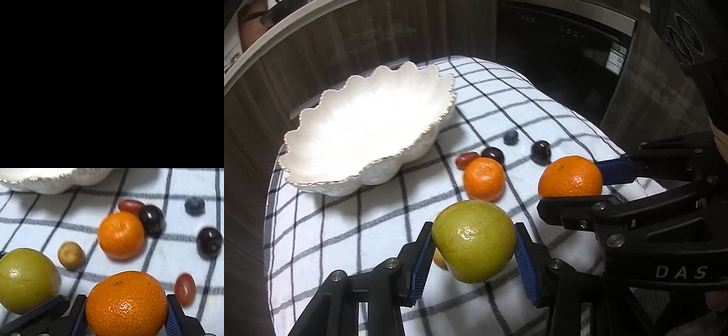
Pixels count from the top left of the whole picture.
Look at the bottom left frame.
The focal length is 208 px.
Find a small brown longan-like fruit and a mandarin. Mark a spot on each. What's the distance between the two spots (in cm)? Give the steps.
Small brown longan-like fruit: at (71, 255), depth ≈ 19.5 cm
Mandarin: at (126, 308), depth ≈ 9.3 cm
Gap in the image plane ≈ 5.6 cm
Depth gap = 19.5 - 9.3 = 10.2 cm
Total distance = √(gap in the image plane² + depth gap²) = √(5.6² + 10.2²) = 11.6 cm
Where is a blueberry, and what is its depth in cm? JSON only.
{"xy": [194, 206], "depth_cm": 20.2}
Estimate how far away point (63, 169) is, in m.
0.278
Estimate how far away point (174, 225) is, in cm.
21.0
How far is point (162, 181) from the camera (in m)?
0.243
